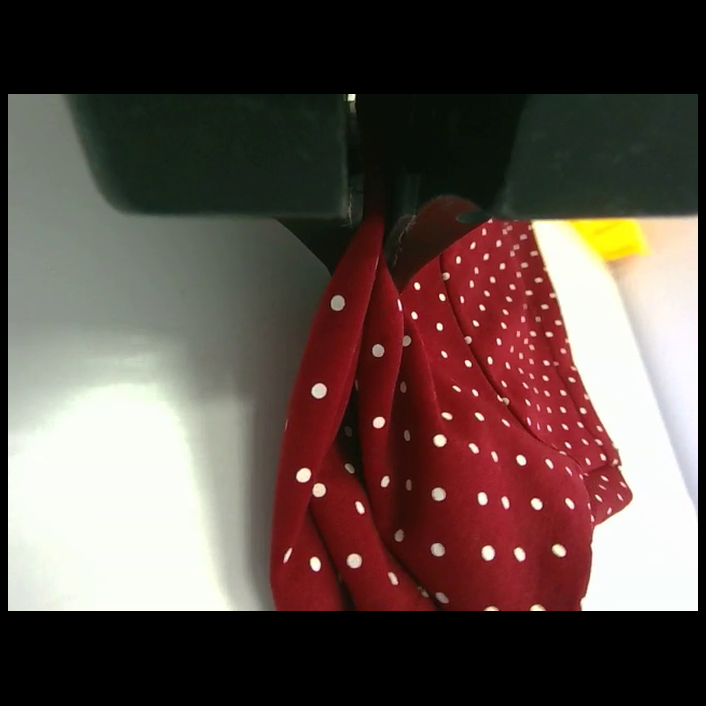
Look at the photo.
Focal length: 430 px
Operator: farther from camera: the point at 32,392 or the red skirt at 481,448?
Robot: Of the pair the point at 32,392 and the red skirt at 481,448, the one farther out is the red skirt at 481,448.
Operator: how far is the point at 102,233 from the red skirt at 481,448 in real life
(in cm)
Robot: The Euclidean distance from the red skirt at 481,448 to the point at 102,233 measures 13.0 centimetres.
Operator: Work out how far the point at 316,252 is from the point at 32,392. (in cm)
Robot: Measured point to point, the point at 316,252 and the point at 32,392 are 6.4 centimetres apart.
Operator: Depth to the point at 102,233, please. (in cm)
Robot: The distance from the camera to the point at 102,233 comes out to 10.1 centimetres.
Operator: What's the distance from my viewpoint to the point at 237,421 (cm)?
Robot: The estimated depth of the point at 237,421 from the camera is 11.4 centimetres.
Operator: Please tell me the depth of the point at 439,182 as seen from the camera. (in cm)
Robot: The depth of the point at 439,182 is 4.5 centimetres.
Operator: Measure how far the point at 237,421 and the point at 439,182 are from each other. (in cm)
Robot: The direct distance between the point at 237,421 and the point at 439,182 works out to 8.7 centimetres.
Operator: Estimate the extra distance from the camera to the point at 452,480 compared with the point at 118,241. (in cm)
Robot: The point at 452,480 is more remote from the camera than the point at 118,241 by 3.2 centimetres.
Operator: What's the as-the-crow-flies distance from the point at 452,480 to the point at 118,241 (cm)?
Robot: In the real scene, the point at 452,480 and the point at 118,241 are separated by 11.5 centimetres, point to point.
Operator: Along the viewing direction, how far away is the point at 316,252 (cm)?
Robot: The point at 316,252 is at a depth of 9.8 centimetres.
